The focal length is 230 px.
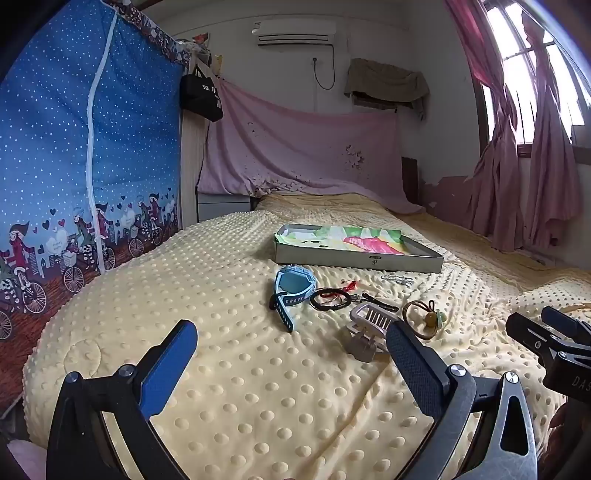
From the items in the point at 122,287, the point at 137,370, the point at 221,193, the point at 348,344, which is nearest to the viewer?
the point at 137,370

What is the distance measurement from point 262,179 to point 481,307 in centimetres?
156.9

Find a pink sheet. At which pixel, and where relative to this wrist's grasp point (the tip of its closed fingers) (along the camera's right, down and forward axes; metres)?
(303, 148), offset (0.096, -0.970, 1.662)

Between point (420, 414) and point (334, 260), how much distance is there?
299 millimetres

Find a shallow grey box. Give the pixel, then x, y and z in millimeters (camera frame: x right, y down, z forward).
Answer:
(355, 259), at (113, 3, 399)

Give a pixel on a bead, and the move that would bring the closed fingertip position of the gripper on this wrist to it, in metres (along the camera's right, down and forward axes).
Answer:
[428, 318], offset (0.164, 0.039, 0.102)

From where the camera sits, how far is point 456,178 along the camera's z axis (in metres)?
1.29

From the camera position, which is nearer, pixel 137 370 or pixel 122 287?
pixel 137 370

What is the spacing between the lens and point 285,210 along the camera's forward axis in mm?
1187

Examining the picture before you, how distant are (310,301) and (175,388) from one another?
20.7 cm

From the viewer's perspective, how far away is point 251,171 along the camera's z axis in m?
1.61

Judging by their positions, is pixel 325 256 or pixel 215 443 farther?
pixel 325 256

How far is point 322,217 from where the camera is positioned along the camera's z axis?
0.99 m

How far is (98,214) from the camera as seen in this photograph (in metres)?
0.60

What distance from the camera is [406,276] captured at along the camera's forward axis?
0.38 metres

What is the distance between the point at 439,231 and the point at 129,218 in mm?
1632

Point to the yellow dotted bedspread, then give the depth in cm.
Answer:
(229, 332), 23.1 cm

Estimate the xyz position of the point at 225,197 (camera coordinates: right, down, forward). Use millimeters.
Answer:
(-484, -436, 1576)

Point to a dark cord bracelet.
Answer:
[330,299]

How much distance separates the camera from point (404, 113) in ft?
5.50

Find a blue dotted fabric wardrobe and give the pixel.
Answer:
(85,148)

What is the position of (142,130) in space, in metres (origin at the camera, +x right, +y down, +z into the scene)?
(-0.705, -0.599, 0.773)

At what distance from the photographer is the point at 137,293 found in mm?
243
